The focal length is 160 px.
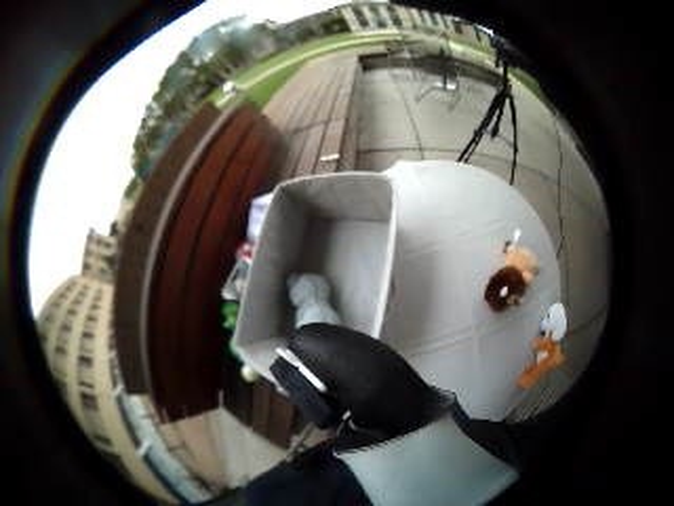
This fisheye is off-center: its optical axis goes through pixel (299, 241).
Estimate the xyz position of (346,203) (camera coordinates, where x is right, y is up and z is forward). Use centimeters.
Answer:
(9.9, 8.2, 33.1)

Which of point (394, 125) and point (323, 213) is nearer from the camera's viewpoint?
point (323, 213)

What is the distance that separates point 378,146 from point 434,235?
1348 mm

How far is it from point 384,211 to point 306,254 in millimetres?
199

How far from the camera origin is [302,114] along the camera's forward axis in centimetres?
138.1

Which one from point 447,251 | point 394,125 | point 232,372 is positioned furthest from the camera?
point 394,125

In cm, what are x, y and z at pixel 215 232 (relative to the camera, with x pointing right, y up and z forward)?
(-51.5, 5.7, 94.0)

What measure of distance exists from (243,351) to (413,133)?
75.10 inches

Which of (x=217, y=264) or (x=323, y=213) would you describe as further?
(x=217, y=264)

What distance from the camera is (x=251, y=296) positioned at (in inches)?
12.08

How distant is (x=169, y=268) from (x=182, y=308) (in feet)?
0.78

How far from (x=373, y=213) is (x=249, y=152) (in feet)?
3.73

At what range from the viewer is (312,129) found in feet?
3.90

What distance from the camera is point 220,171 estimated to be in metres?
0.95

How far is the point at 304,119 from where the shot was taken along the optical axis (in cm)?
132.5

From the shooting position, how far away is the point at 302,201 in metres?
0.38

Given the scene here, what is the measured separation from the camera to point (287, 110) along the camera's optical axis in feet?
5.13

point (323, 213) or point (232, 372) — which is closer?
point (323, 213)

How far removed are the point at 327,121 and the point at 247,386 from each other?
2.00 metres

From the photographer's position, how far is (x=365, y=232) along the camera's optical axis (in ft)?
1.10

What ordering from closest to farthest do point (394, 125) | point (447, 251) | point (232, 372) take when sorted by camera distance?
1. point (447, 251)
2. point (232, 372)
3. point (394, 125)

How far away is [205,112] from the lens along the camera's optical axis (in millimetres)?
965

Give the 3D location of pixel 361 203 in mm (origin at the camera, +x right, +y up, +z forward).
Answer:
(125, 79, 314)
